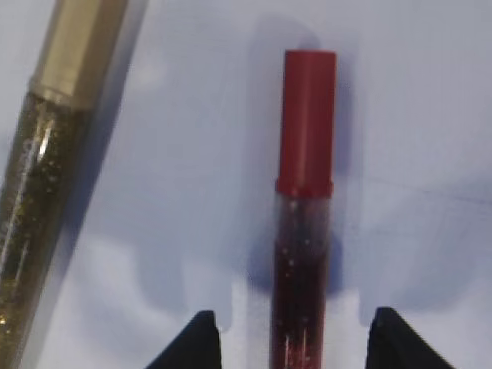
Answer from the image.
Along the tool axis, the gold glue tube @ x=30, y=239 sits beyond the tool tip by 0.7 cm.
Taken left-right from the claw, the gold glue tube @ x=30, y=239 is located 6.2 cm left.
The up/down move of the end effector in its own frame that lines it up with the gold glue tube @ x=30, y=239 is 2.0 cm up.
